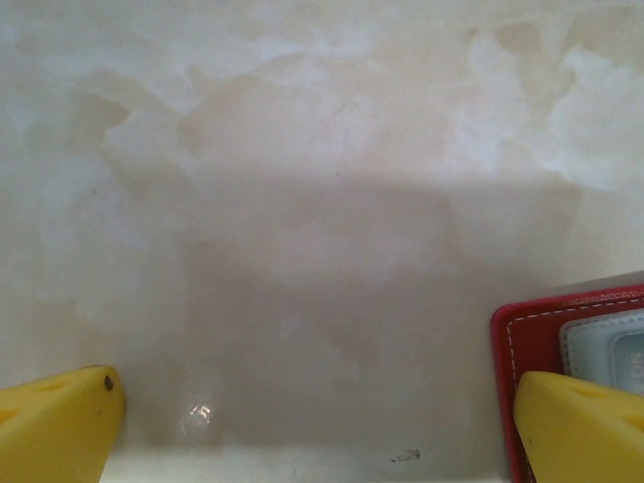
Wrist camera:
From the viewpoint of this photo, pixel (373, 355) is 95mm away.
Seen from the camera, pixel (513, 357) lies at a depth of 94mm.
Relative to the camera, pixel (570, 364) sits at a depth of 93mm.
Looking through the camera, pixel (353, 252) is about 93mm away.
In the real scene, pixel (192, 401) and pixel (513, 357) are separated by 78mm, point to point.
